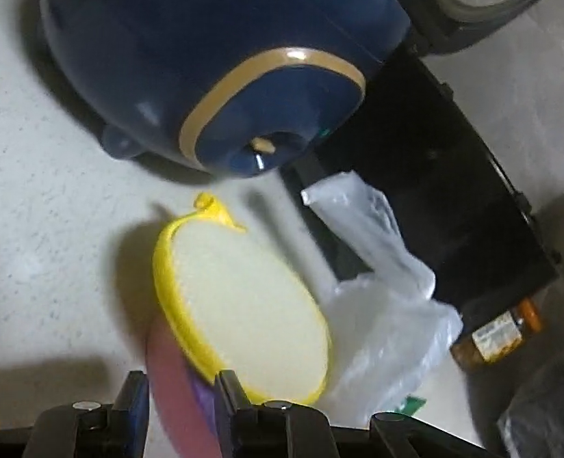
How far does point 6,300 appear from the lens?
0.192m

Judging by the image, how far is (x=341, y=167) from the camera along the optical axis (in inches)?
17.23

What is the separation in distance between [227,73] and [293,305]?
0.410 feet

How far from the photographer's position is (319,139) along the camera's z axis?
1.069 ft

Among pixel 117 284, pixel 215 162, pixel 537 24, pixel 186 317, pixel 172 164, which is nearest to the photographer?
pixel 186 317

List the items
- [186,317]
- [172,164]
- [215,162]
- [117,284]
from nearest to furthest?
[186,317]
[117,284]
[215,162]
[172,164]

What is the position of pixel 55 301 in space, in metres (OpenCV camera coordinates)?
(-0.101, 0.032, 0.212)

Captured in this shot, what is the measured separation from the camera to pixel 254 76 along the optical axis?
0.811ft

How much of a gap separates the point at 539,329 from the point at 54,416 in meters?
0.609

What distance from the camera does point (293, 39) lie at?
0.802 feet

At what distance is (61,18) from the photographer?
25.2 centimetres

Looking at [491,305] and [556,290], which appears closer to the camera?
[491,305]

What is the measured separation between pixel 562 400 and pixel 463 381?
0.138 meters

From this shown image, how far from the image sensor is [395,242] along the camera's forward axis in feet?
1.081

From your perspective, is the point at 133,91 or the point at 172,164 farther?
the point at 172,164

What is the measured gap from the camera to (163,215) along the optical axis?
31.2 centimetres

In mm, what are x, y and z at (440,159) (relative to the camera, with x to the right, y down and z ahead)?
(129, -56, 397)

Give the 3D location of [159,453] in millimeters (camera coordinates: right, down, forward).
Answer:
(-52, 101, 209)

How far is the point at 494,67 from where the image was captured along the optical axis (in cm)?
66.9

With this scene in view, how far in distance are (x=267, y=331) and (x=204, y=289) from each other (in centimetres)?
3.9

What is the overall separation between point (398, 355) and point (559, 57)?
23.08 inches

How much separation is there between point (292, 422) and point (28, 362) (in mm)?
137

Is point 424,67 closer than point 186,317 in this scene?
No
